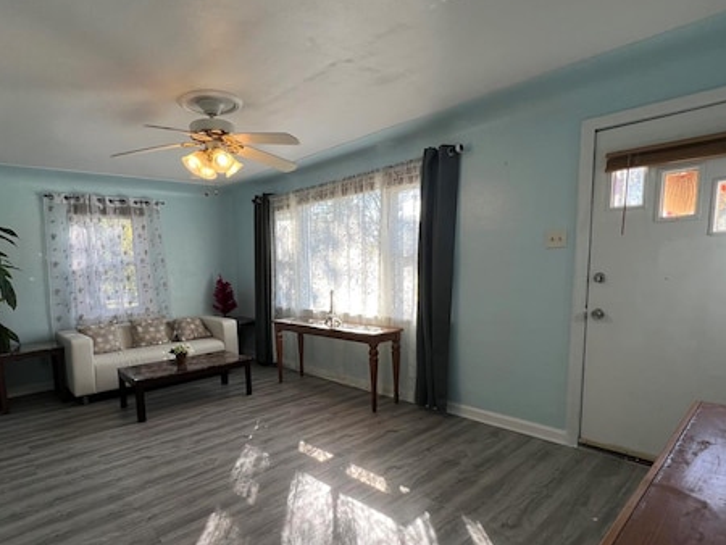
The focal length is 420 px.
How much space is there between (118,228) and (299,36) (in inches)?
143

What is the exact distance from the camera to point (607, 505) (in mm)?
2233

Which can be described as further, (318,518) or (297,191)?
(297,191)

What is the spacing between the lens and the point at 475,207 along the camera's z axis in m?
3.42

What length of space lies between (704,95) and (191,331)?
4587 mm

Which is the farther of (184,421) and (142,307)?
(142,307)

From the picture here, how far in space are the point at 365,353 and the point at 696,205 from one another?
265cm

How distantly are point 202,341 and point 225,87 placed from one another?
118 inches

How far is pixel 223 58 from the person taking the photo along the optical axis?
6.95 feet

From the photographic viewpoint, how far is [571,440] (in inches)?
115

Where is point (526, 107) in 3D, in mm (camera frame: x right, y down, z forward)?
(1059, -1086, 3159)

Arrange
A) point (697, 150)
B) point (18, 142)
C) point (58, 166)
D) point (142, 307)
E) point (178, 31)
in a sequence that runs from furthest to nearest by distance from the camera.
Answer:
point (142, 307) → point (58, 166) → point (18, 142) → point (697, 150) → point (178, 31)

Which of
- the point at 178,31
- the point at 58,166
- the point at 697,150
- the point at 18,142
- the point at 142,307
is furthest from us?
the point at 142,307

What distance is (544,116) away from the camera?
122 inches

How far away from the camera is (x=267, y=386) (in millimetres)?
4217

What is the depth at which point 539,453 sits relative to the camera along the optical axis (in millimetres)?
2802

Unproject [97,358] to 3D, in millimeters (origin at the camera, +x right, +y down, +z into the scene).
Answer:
(-2547, 828, 3599)

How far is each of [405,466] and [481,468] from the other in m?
0.45

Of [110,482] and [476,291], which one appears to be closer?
[110,482]

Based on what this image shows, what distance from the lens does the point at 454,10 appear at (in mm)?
1942

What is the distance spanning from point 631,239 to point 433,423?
1.79m

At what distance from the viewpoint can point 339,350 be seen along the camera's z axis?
441 cm

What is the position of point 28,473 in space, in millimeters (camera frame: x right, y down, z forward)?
(-2096, 1256, 2220)
